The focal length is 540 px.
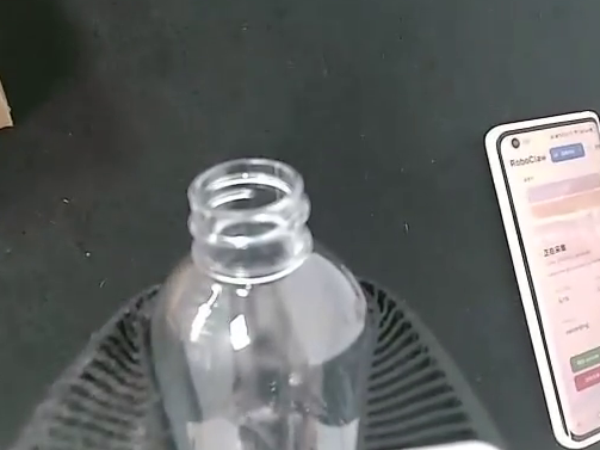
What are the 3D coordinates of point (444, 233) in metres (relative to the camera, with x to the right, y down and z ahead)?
(0.066, 0.004, 0.249)

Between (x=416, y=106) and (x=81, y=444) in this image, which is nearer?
(x=81, y=444)

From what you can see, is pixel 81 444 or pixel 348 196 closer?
pixel 81 444

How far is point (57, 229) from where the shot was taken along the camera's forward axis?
19.9 centimetres

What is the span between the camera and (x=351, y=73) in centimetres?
24.3

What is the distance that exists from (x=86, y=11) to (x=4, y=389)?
0.143 m

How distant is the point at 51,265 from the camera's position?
7.78 inches

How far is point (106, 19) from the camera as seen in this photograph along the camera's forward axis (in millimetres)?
213

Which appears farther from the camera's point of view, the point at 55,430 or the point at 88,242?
the point at 88,242

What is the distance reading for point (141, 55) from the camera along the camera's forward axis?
0.215 metres

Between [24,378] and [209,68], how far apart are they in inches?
5.38

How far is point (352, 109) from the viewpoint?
0.242 m

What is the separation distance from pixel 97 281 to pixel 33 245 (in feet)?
0.083

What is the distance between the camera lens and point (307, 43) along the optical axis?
0.238 metres

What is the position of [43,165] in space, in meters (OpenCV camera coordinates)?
(-0.095, -0.022, 0.200)

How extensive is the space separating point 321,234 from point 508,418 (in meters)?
0.121

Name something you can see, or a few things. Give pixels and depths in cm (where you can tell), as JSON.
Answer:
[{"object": "phone", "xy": [579, 277], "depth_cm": 26.8}, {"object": "upright clear bottle", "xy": [257, 303]}]

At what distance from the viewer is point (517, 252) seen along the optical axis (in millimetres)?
258
